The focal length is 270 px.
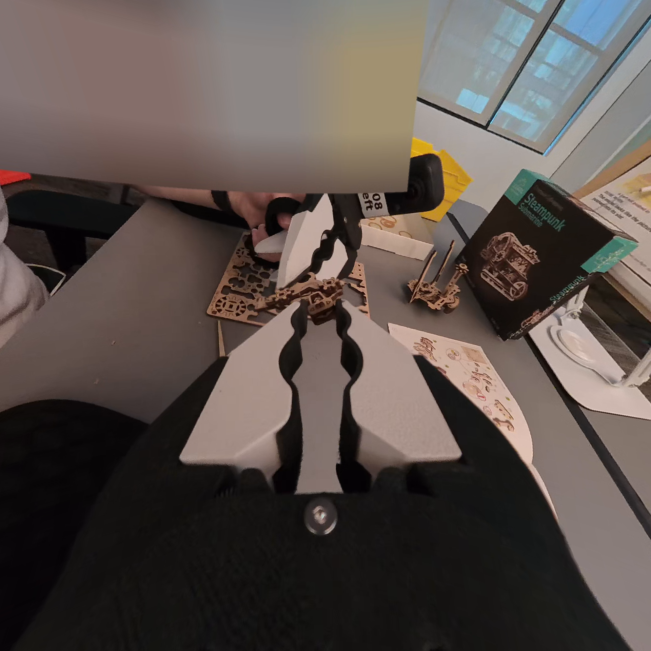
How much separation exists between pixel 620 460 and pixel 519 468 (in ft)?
1.355

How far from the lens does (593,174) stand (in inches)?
97.11

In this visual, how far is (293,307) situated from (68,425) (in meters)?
0.167

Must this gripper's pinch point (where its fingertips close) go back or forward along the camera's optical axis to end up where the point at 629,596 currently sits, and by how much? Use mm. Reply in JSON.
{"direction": "forward", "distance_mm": 69}

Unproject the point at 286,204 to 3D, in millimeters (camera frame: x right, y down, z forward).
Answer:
(-32, -98, 221)

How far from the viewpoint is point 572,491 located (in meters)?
0.271

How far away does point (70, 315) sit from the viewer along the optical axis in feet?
0.772

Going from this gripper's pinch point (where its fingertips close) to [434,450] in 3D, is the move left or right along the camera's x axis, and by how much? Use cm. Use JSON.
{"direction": "right", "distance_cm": 2.8}

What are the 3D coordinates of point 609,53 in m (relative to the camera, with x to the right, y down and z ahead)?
(2.300, -2.206, 2.212)

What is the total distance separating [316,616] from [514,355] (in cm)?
44.1

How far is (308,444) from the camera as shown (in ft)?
0.738

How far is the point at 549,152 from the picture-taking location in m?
2.658

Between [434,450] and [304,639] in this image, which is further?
[434,450]

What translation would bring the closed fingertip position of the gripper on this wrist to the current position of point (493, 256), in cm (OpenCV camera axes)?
(27.1, -9.7, 28.4)

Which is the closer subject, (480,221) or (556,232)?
(556,232)

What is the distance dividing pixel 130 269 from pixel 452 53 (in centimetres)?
310.4

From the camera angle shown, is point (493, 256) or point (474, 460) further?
point (493, 256)

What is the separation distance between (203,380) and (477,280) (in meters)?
0.490

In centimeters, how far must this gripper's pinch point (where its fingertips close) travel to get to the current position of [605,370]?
51.9

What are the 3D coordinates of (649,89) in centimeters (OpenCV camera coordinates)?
(256.8, -187.4, 216.8)

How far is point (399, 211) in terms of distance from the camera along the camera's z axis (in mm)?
261

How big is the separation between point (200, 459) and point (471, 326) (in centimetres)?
42.2

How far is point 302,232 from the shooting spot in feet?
0.629

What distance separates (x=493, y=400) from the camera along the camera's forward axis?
0.299m

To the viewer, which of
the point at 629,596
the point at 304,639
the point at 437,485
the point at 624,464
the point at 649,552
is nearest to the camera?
the point at 304,639

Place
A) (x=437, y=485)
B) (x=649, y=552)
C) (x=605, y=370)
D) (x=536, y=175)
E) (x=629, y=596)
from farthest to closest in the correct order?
(x=605, y=370)
(x=536, y=175)
(x=649, y=552)
(x=629, y=596)
(x=437, y=485)

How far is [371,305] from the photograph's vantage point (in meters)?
0.368
